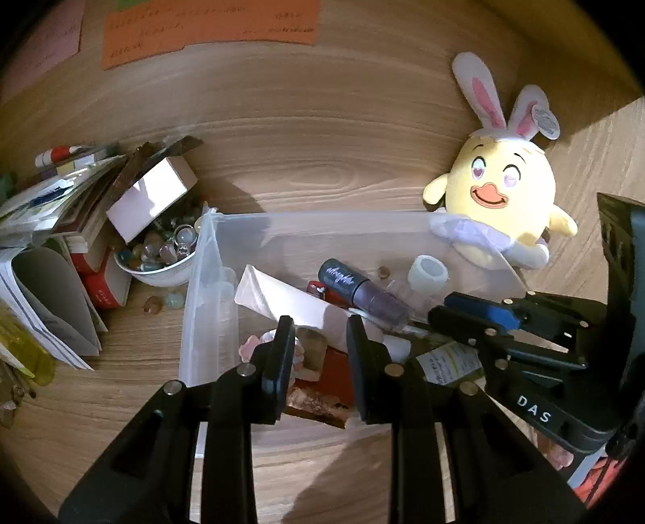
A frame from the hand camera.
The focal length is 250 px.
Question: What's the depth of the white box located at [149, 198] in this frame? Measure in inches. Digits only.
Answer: 6.0

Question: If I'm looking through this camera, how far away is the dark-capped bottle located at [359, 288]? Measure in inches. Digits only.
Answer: 7.8

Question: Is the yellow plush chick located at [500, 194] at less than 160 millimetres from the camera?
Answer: no

